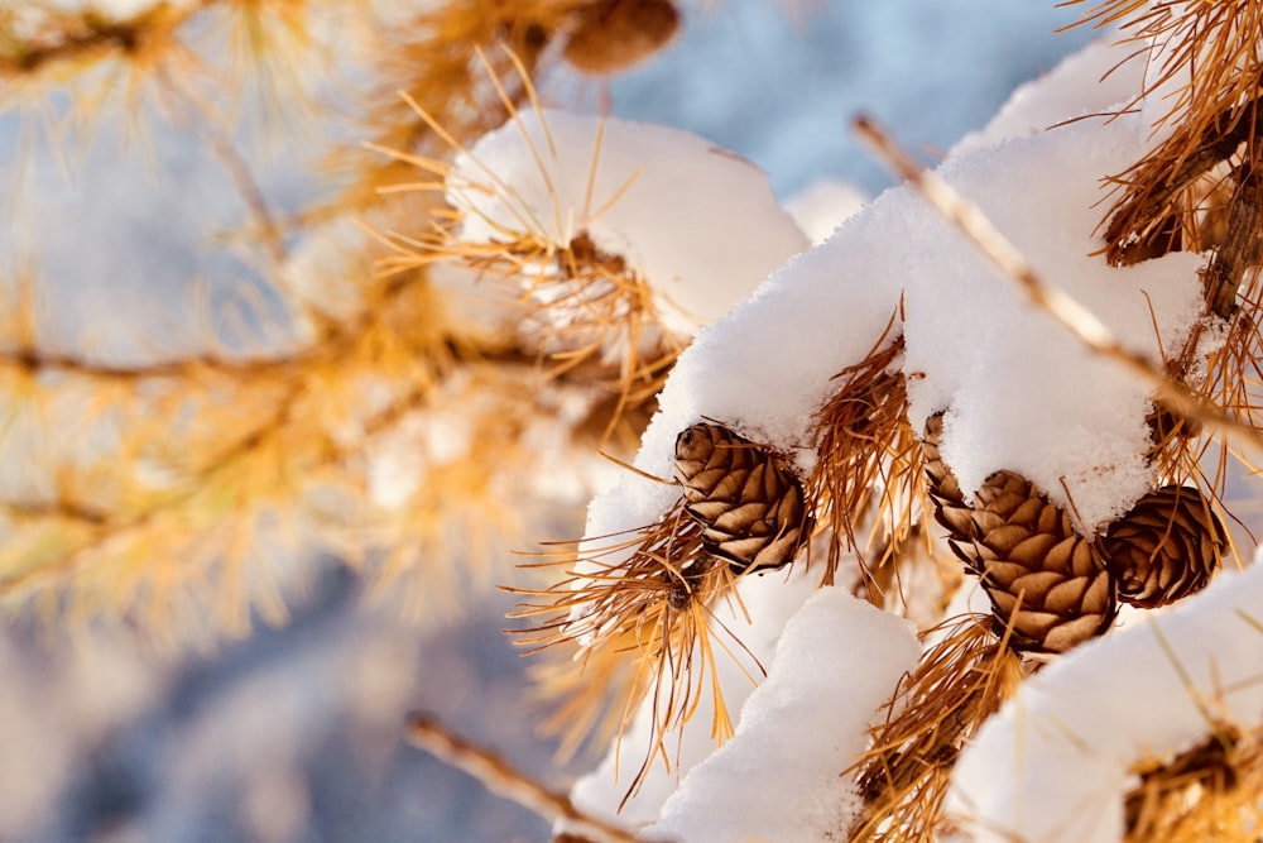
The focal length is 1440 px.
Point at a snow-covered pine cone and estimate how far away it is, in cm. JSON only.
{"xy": [1024, 557], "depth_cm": 18.7}
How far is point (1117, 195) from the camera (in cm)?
21.1
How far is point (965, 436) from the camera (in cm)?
19.4
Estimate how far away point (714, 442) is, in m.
0.206
